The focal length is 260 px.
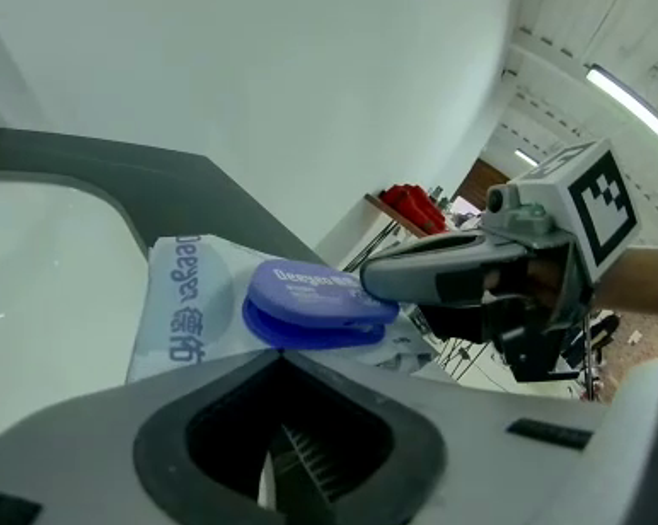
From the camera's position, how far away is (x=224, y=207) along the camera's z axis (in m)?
0.277

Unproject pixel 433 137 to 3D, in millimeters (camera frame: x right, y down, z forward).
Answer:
(633, -703, 1381)

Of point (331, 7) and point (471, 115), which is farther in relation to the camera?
point (471, 115)

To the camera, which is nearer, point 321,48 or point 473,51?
point 321,48

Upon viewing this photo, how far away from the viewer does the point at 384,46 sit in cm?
52.7

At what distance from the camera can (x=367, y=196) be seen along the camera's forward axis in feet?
3.792

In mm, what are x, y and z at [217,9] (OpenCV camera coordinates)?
(-126, -319, 211)

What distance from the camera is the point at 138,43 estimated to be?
17.4cm

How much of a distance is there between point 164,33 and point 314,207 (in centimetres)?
67.5

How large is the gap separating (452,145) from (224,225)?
7.505 feet

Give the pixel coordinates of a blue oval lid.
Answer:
(314, 302)

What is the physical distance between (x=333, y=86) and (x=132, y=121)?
43.0cm

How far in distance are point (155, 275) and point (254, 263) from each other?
2.54 inches

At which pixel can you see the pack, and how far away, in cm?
(183, 302), 11.6 cm

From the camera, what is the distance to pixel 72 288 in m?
0.127

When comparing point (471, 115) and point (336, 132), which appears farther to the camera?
point (471, 115)

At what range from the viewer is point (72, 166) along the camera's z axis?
161 mm

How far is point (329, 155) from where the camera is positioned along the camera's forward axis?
2.270 feet

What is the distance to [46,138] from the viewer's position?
151 millimetres
